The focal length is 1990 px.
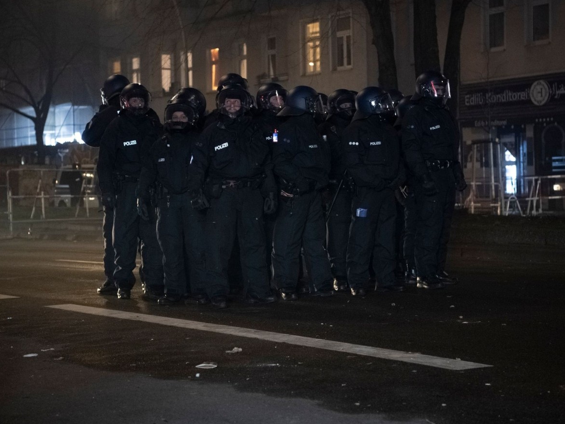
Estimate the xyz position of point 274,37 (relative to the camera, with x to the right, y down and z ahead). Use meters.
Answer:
(-0.28, -6.19, 70.74)

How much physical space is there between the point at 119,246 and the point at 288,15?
49.1 meters

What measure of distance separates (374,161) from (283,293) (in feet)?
5.34

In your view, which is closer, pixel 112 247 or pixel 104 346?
pixel 104 346

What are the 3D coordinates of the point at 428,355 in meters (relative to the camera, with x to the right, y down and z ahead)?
(0.94, 0.92, 12.74)

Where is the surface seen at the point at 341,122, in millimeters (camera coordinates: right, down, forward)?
(624, -939, 20927)

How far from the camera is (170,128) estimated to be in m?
18.6

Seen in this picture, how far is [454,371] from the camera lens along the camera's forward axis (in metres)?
11.7

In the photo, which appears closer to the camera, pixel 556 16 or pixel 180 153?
pixel 180 153

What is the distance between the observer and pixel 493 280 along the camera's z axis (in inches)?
868

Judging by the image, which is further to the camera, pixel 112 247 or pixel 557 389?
pixel 112 247

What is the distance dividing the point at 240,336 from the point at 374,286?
643cm

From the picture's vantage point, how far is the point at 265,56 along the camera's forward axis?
71610 mm

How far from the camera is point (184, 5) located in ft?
236

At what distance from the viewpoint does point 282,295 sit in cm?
1917

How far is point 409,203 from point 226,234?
303cm

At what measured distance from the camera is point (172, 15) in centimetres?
4890

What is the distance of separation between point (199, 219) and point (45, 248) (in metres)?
19.4

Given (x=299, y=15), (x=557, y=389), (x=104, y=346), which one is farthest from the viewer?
(x=299, y=15)

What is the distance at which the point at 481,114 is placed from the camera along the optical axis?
6025cm

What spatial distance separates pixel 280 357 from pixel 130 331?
2.89 metres

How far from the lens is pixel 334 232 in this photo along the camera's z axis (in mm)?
20710

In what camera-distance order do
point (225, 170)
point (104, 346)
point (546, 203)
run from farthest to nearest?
point (546, 203) > point (225, 170) > point (104, 346)
